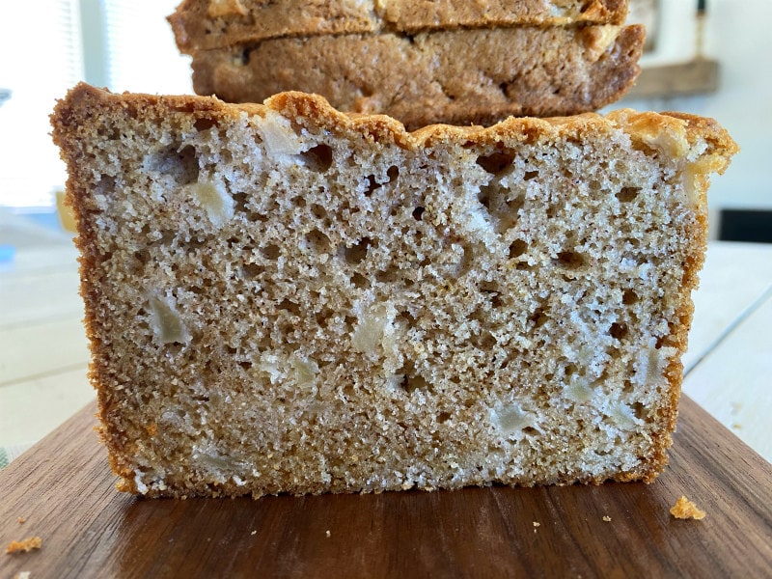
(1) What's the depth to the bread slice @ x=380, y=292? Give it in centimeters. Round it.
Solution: Approximately 16 cm.
